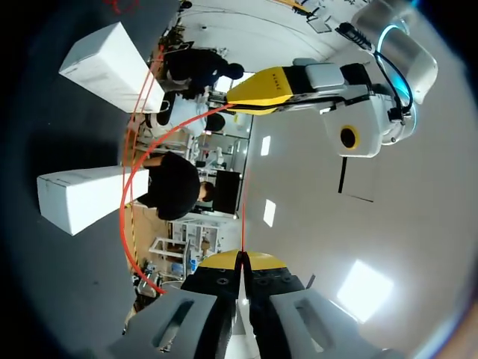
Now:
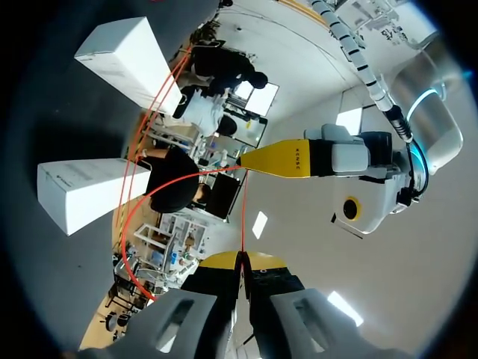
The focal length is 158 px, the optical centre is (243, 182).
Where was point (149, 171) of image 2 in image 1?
[146, 170]
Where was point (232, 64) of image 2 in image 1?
[206, 61]
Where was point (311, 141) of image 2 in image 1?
[284, 68]
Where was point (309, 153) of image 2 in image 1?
[286, 76]
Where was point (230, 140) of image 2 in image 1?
[222, 137]
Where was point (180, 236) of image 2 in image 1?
[194, 242]
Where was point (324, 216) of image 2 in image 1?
[330, 188]
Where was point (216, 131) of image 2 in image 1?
[205, 129]
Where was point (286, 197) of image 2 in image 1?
[289, 179]
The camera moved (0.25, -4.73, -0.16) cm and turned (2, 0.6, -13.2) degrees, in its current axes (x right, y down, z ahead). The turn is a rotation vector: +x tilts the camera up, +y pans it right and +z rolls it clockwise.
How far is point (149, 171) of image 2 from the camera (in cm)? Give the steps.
Same point in image 1: (146, 170)
Lens distortion: too large to triangulate
Depth by eye ≈ 34.5 cm
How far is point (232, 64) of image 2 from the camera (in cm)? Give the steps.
Same point in image 1: (206, 61)
Lens distortion: too large to triangulate
Depth by eye ≈ 131.9 cm
